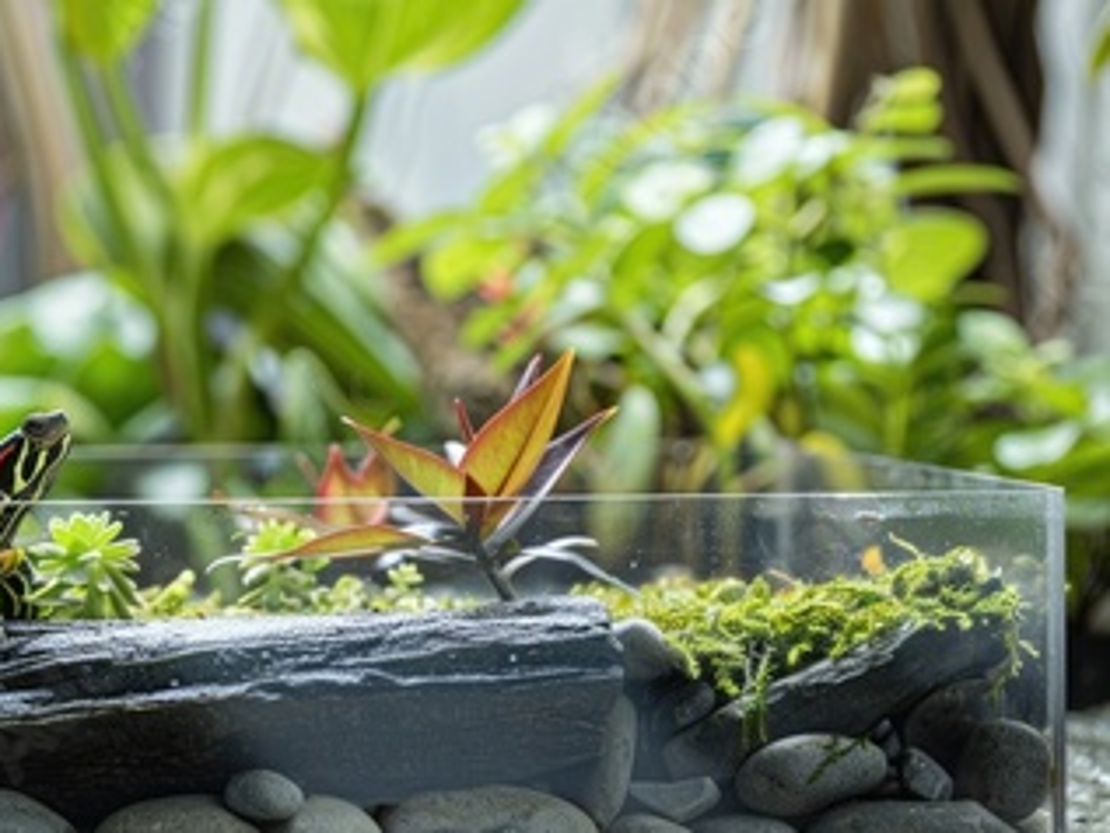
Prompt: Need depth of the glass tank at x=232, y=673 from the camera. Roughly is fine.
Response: about 1.09 metres

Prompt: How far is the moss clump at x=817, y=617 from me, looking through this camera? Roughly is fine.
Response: about 1.13 metres

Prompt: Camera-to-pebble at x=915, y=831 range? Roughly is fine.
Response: about 1.10 metres

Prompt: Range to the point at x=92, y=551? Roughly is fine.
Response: about 1.14 metres

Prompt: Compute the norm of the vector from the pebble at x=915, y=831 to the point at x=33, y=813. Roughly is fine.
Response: about 0.31 metres

